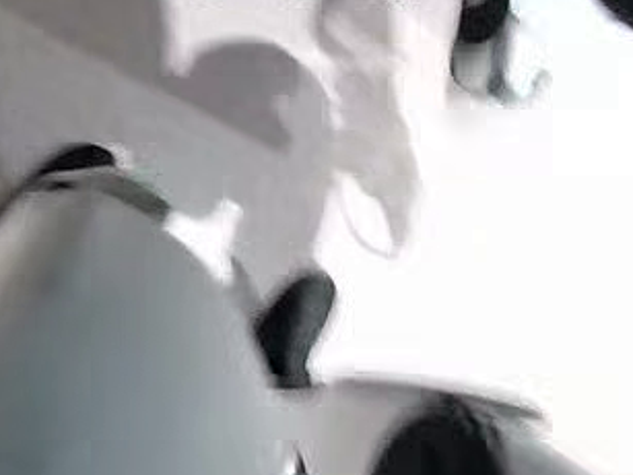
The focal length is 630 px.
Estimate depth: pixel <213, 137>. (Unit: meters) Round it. 0.65m
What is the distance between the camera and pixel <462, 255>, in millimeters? 766mm
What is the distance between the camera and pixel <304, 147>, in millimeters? 689mm
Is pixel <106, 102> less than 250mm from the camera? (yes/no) No
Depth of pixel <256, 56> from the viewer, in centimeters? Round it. 67cm
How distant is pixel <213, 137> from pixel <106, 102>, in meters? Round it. 0.11m
